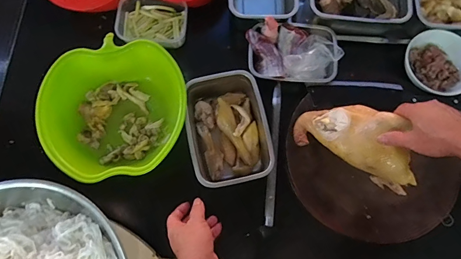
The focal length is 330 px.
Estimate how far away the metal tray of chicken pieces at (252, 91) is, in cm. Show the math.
Edges: (215, 73), (238, 183)
True span ≈ 22.8 cm
Span in pixels = √((238 − 215)² + (183 − 73)²) = 112 px
Distance from the camera = focal length × true span / span in pixels = 330 × 22.8 / 112 = 67.2 cm
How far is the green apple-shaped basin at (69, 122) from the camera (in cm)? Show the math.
Edges: (34, 108), (186, 108)
True span ≈ 30.5 cm
Span in pixels = 186 − 34 = 152 px
Distance from the camera = focal length × true span / span in pixels = 330 × 30.5 / 152 = 66.2 cm
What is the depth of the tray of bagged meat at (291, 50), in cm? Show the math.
Edges: (248, 50), (344, 55)
True span ≈ 20.7 cm
Span in pixels = √((344 − 248)² + (55 − 50)²) = 96 px
Distance from the camera = focal length × true span / span in pixels = 330 × 20.7 / 96 = 71.2 cm
